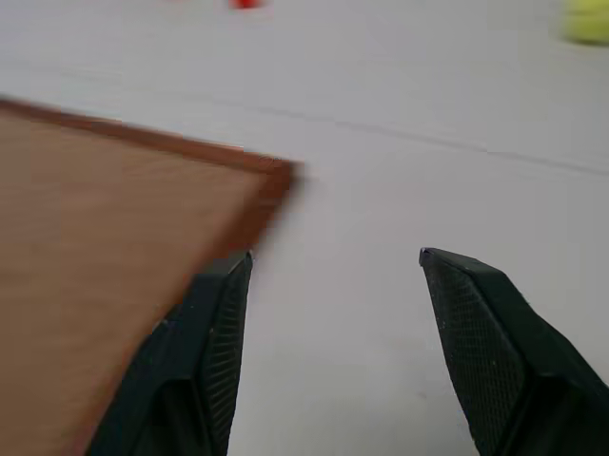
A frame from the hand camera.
<question>What's the range from the camera to pixel (455, 326)?</question>
<answer>~82 millimetres</answer>
<question>What's the range from the camera to pixel (467, 303)?</question>
<answer>~75 millimetres</answer>
<question>What's the range from the camera to pixel (505, 429)?</question>
<answer>~63 millimetres</answer>
<question>What's the range from the camera to pixel (433, 290)?</question>
<answer>~98 millimetres</answer>
<question>What's the range from the camera to pixel (211, 311)?</question>
<answer>~68 millimetres</answer>
<question>What's the range from the camera to pixel (522, 332)?</question>
<answer>~63 millimetres</answer>
